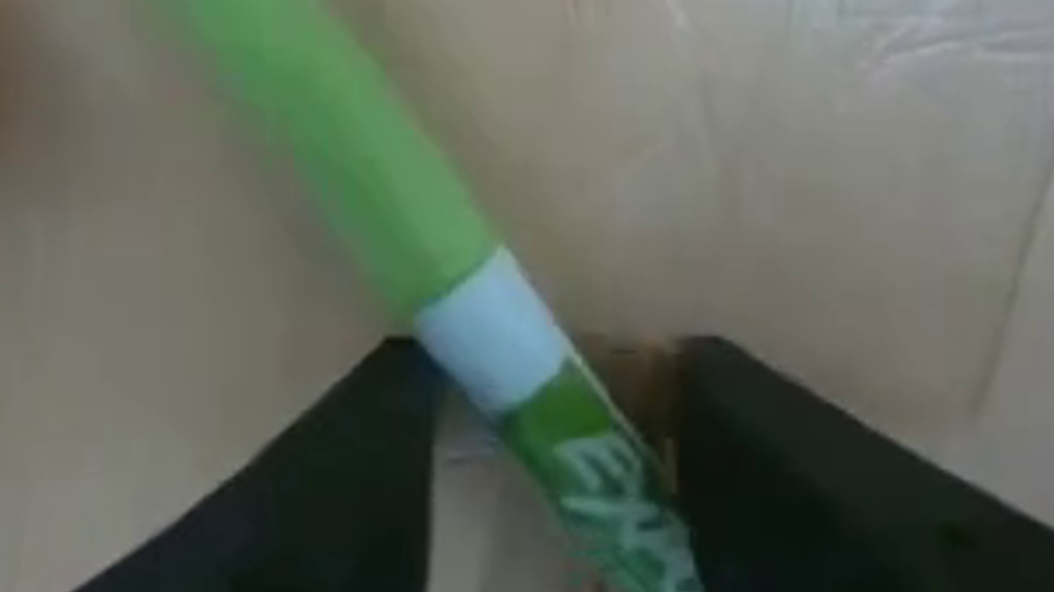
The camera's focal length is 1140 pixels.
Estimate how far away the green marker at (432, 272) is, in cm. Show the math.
Physical span ≈ 1.1 cm
Edges: (388, 305), (493, 229)
Apparent span = √((493 - 388)² + (305 - 229)²) = 130 px
Distance from the camera = focal length · physical span / apparent span = 1140 · 1.1 / 130 = 9.6 cm
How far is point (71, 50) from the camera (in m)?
0.095
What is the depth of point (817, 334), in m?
0.099
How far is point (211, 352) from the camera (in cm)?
10.0
